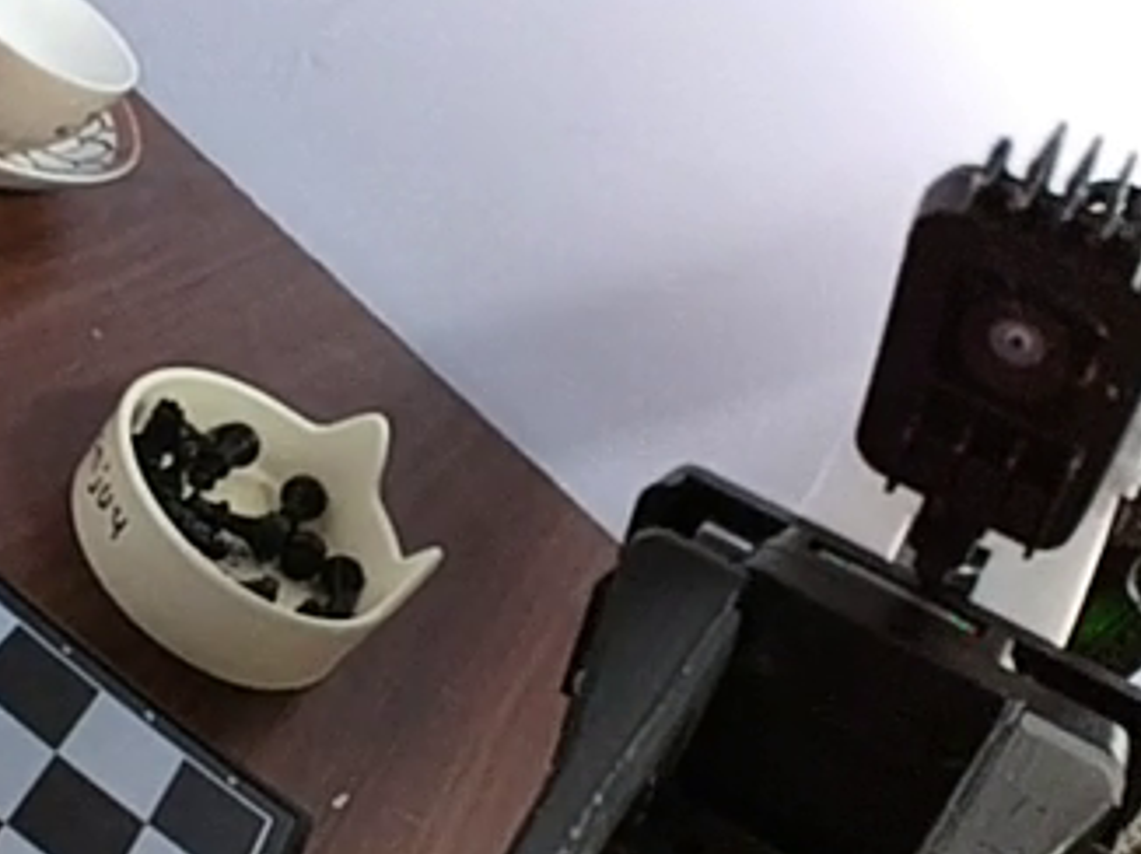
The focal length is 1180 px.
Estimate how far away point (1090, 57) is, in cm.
64.7
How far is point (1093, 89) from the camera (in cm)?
65.0
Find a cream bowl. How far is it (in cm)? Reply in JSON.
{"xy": [152, 561], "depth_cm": 37.3}
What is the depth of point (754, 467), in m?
0.756
